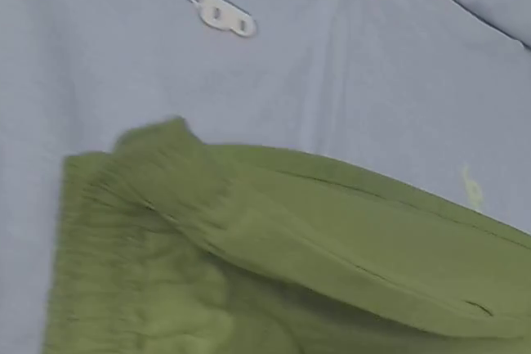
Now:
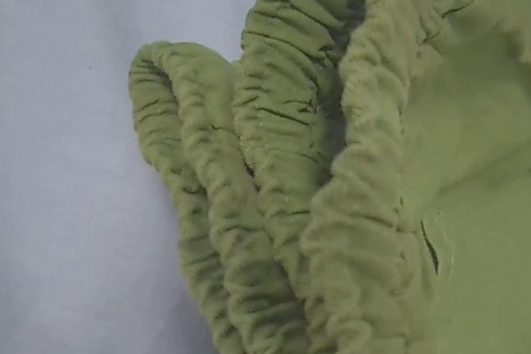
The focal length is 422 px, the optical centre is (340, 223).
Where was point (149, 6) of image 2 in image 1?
[91, 107]
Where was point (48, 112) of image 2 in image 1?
[6, 202]
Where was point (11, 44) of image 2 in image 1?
out of view
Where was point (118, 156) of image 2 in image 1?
[55, 234]
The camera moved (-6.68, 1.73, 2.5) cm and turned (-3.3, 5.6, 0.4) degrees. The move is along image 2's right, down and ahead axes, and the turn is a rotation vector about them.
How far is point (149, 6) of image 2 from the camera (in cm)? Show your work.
In image 1: (91, 107)
Lens distortion: too large to triangulate
Estimated depth: about 14.4 cm
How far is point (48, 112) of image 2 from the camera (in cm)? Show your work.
In image 1: (6, 202)
Lens distortion: too large to triangulate
Estimated depth: about 10.8 cm
